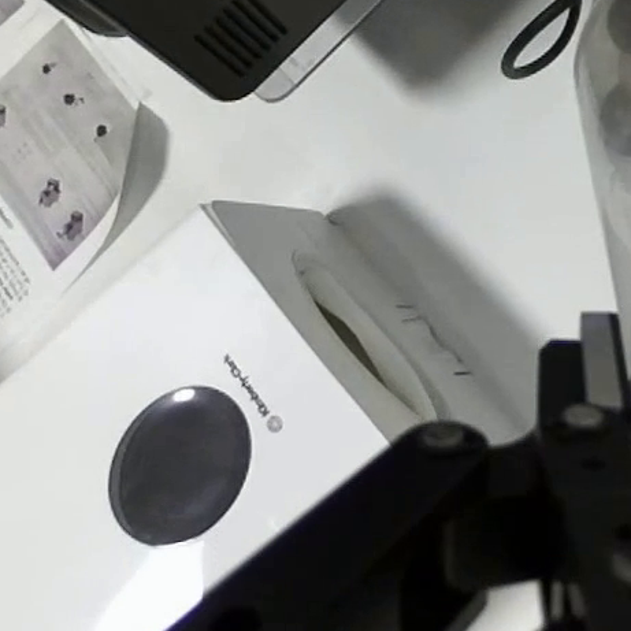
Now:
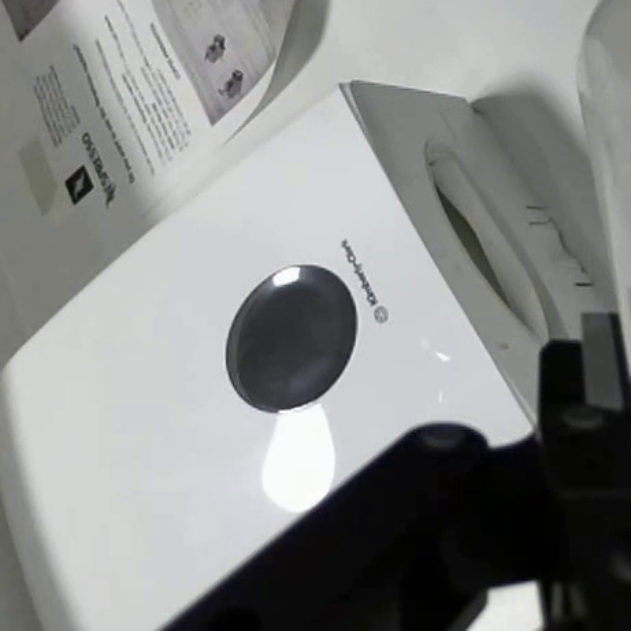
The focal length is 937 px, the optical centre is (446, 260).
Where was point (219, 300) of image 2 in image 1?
[96, 437]
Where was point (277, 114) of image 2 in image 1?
[126, 249]
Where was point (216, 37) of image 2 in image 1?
[50, 182]
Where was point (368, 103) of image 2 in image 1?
[232, 220]
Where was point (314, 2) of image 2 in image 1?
[152, 136]
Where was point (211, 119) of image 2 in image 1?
[51, 264]
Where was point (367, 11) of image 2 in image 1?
[211, 139]
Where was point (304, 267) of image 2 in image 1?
[188, 388]
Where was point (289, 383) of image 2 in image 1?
[183, 510]
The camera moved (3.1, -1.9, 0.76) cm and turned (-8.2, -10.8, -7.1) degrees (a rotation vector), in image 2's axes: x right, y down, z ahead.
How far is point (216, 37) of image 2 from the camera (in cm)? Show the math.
In image 1: (50, 182)
Lens distortion: small
With the camera's turn undone = (50, 182) rotated by (8.2, 10.8, 7.1) degrees = (258, 16)
Disparity in x = 258 - 216 = 42 px
Pixels from centre = 258 - 446 = -188 px
Depth = (focal length · move right - pixels from centre · move ahead) / disparity = (937 · 3.1 - (-188) · 0.76) / 42 = (2904.7 - (-142.88)) / 42 = 3047.58 / 42 = 72.6 cm
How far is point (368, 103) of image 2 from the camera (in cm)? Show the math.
In image 1: (232, 220)
Lens distortion: small
With the camera's turn undone = (232, 220) rotated by (8.2, 10.8, 7.1) degrees = (425, 71)
Disparity in x = 425 - 368 = 57 px
Pixels from centre = 425 - 446 = -21 px
Depth = (focal length · move right - pixels from centre · move ahead) / disparity = (937 · 3.1 - (-21) · 0.76) / 57 = (2904.7 - (-15.96)) / 57 = 2920.66 / 57 = 51.2 cm
